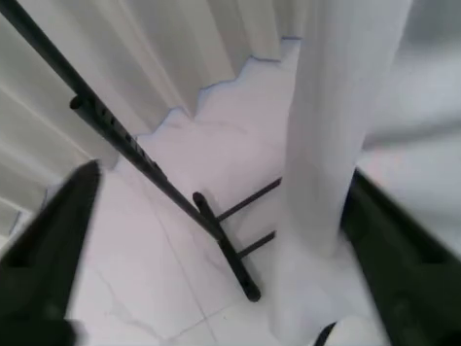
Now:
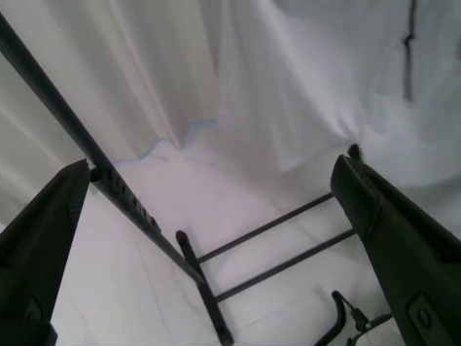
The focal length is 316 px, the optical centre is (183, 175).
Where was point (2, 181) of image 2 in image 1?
[20, 164]
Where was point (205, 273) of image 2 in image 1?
[225, 230]
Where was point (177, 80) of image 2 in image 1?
[177, 40]
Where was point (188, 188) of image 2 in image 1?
[201, 150]
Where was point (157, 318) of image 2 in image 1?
[181, 280]
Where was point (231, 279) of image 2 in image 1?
[253, 233]
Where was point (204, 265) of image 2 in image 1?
[224, 223]
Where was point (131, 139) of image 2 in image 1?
[140, 109]
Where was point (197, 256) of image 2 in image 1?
[216, 214]
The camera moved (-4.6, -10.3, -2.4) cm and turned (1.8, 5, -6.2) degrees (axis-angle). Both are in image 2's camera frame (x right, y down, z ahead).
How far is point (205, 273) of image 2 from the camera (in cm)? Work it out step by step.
Match in image 1: (225, 230)
Lens distortion: small
With the camera's turn undone = (225, 230) rotated by (-1.8, -5, 6.2) degrees = (191, 243)
Disparity in y = 243 - 273 = -30 px
Pixels from centre = 243 - 175 = 68 px
Depth = (focal length * move down - pixels from centre * move ahead) / disparity = (316 * (-10.3) - 68 * (-2.4)) / (-30) = (-3254.8 - (-163.2)) / (-30) = -3091.6 / (-30) = 103.1 cm
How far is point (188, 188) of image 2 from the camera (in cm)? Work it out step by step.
Match in image 1: (201, 150)
Lens distortion: small
With the camera's turn undone = (201, 150) rotated by (-1.8, -5, 6.2) degrees = (175, 161)
Disparity in y = 161 - 188 = -27 px
Pixels from centre = 161 - 175 = -14 px
Depth = (focal length * move down - pixels from centre * move ahead) / disparity = (316 * (-10.3) - (-14) * (-2.4)) / (-27) = (-3254.8 - 33.6) / (-27) = -3288.4 / (-27) = 121.8 cm
